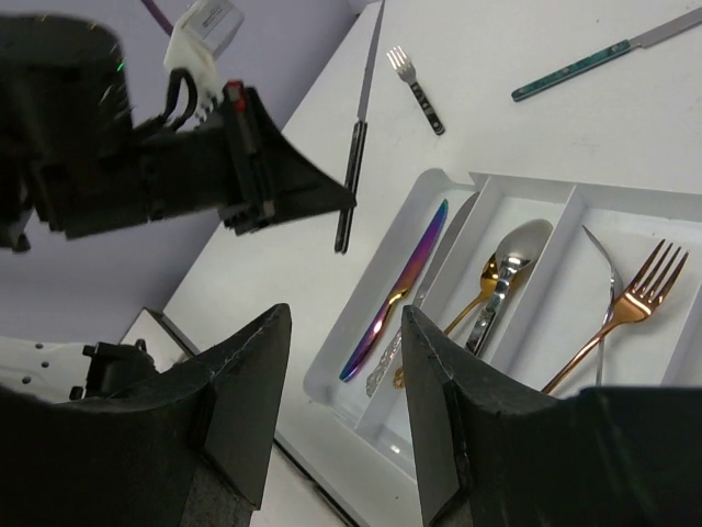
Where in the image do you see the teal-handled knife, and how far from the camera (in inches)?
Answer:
(x=577, y=67), 17.3 inches
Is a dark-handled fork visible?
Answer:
Yes.
